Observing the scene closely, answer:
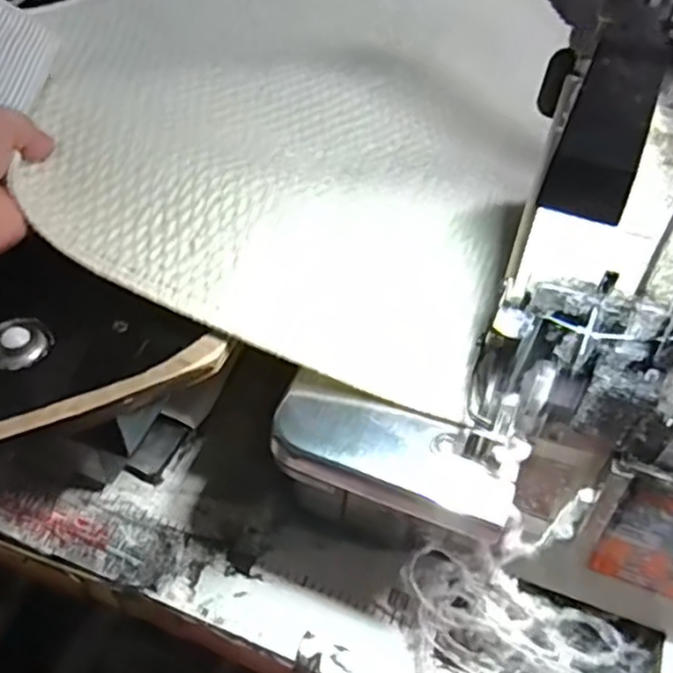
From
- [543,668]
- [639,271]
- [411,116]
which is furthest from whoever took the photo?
[411,116]

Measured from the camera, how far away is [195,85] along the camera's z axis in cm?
43.8

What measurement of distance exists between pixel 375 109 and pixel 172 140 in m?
0.155

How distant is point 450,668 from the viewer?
34.2cm

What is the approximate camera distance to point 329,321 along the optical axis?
0.346m

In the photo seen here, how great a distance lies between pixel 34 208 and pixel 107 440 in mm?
120

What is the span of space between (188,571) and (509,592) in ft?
0.563

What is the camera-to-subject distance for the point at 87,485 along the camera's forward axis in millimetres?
400

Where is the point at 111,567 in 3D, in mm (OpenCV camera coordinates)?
(-124, 127, 365)

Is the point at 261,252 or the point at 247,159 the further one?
the point at 247,159

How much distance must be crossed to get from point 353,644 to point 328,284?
0.611 feet

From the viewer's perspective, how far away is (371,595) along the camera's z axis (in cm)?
36.7

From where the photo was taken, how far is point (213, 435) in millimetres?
439

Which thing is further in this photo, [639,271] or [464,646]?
[464,646]

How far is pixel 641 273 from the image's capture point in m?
0.267

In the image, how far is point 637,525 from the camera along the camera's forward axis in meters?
0.323

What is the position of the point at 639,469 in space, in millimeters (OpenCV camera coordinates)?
(131, 58, 306)

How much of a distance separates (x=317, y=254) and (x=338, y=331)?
4.4 cm

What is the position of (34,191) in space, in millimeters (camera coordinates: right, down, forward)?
(-152, -72, 344)

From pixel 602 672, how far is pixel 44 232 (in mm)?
368

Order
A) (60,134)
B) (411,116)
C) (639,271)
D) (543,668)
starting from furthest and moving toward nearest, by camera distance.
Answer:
(411,116) > (60,134) > (543,668) > (639,271)

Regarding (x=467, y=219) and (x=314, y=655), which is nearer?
(x=314, y=655)

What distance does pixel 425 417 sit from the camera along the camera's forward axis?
32.7 cm
